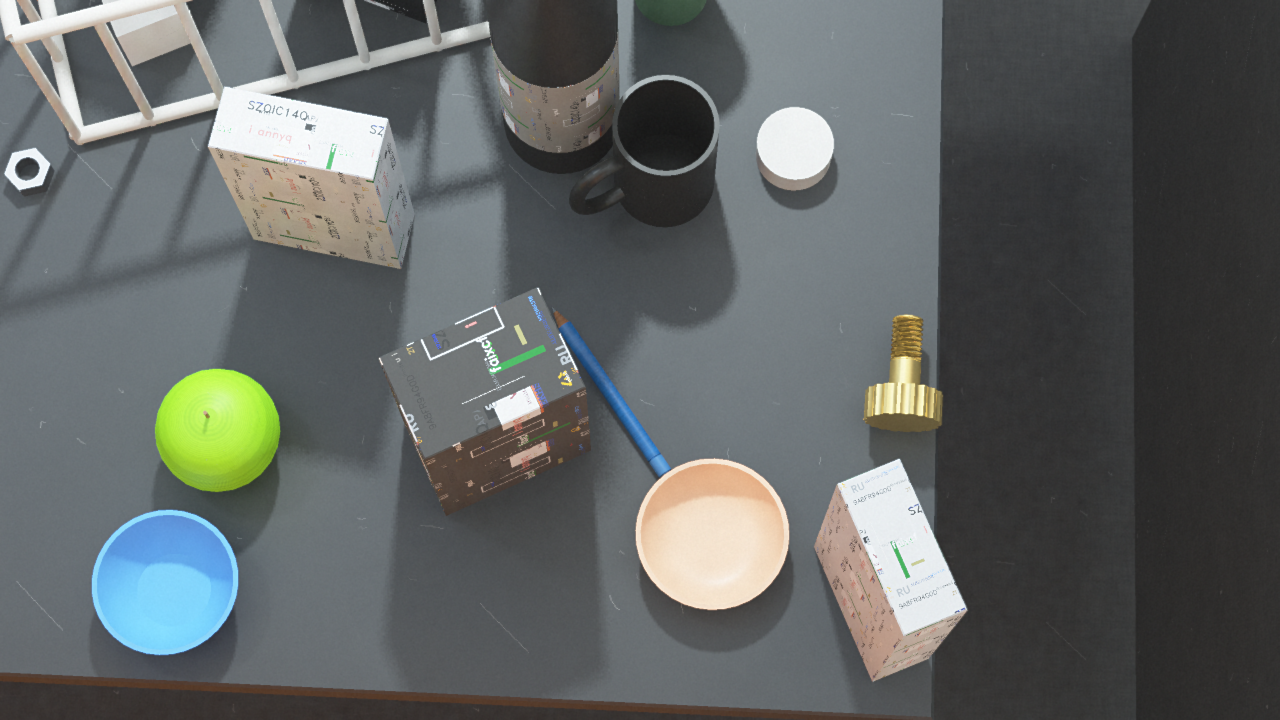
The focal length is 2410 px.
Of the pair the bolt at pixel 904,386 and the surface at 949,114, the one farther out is the surface at 949,114.
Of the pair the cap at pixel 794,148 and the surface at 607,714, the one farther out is the surface at 607,714.
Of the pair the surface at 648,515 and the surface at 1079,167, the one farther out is the surface at 1079,167.
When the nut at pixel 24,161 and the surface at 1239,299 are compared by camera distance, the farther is the surface at 1239,299.
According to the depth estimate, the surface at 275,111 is 1.39 meters from the camera.
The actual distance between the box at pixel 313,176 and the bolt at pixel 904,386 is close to 0.38 meters.
